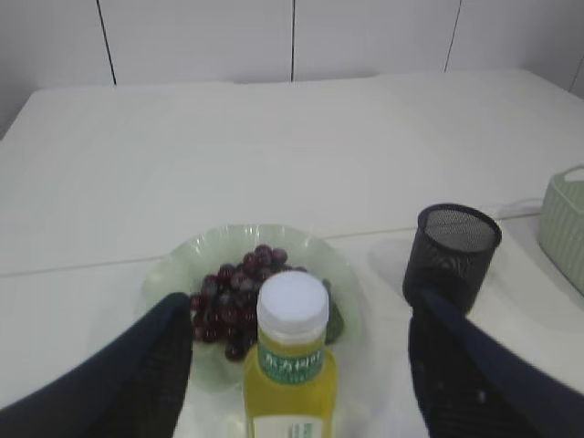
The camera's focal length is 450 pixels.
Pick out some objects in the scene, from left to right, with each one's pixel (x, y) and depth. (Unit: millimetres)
- light green bowl: [184, 269], 488 mm
- dark red grape bunch: [224, 307], 439 mm
- yellow bottle: [290, 379], 265 mm
- black mesh pen holder: [453, 247], 524 mm
- light green plastic basket: [561, 232], 542 mm

